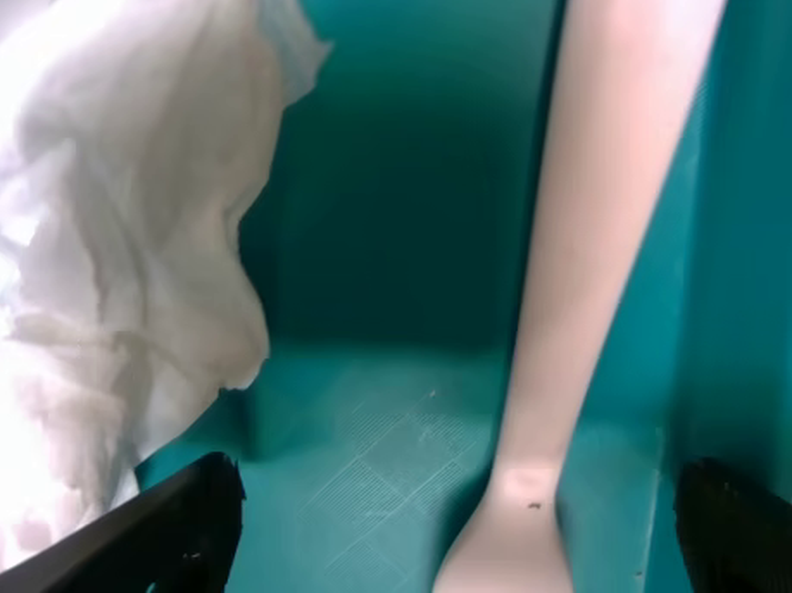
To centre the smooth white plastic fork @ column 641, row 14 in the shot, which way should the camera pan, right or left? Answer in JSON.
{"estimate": "right"}

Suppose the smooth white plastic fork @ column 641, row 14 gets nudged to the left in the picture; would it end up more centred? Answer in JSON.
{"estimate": "yes"}

